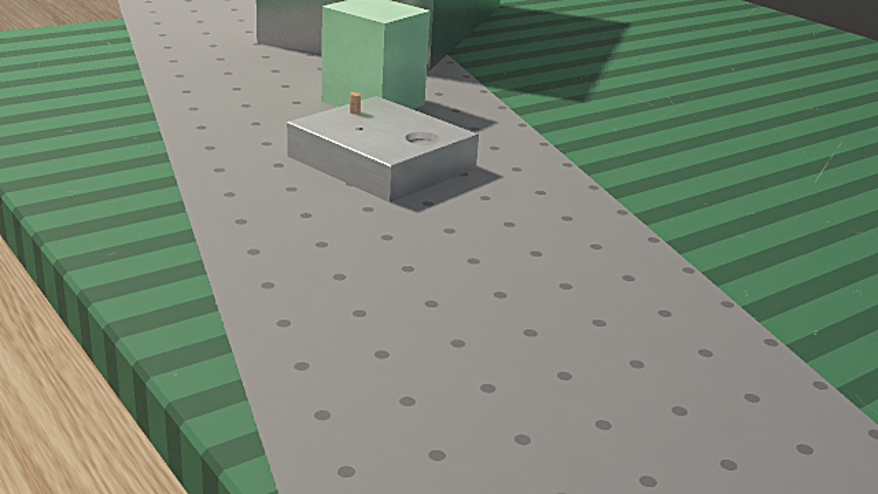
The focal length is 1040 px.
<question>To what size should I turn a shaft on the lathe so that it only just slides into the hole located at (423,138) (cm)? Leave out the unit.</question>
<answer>1.8</answer>
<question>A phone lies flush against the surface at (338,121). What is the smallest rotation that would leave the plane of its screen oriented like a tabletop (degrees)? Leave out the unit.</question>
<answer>0</answer>
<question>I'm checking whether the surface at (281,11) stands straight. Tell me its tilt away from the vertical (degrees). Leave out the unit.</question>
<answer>0</answer>
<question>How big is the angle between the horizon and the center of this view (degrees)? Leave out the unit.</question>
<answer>27</answer>
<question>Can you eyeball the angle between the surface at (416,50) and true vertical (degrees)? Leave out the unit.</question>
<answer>0</answer>
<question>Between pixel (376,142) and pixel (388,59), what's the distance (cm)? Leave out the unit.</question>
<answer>8.6</answer>
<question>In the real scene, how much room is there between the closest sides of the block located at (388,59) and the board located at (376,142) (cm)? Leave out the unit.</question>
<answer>1.1</answer>
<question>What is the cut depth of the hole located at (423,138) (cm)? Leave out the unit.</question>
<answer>0.4</answer>
